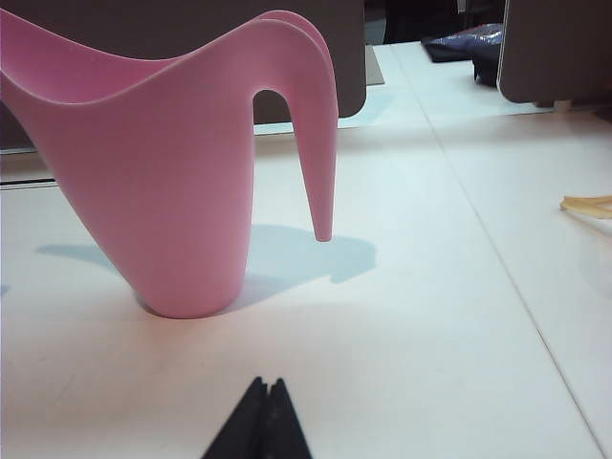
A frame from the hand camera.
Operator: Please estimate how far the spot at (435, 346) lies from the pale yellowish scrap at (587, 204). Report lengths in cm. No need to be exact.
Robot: 24 centimetres
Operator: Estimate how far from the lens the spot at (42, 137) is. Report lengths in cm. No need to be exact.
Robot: 27 centimetres
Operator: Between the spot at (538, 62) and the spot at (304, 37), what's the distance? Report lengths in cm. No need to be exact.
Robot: 52 centimetres
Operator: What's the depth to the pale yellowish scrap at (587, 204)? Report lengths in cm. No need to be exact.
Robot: 43 centimetres
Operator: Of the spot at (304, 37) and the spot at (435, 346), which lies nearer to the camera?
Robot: the spot at (304, 37)
